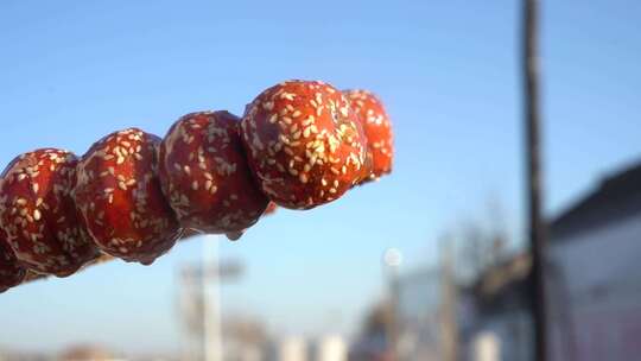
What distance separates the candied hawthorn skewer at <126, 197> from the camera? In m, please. 0.313 m.
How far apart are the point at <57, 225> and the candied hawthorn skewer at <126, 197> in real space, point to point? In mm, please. 20 mm.
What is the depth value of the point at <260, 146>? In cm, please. 30.0 cm.
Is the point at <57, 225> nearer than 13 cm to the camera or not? No.
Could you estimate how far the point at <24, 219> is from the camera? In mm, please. 321 mm.
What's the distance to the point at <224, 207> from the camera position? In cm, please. 31.2 cm.
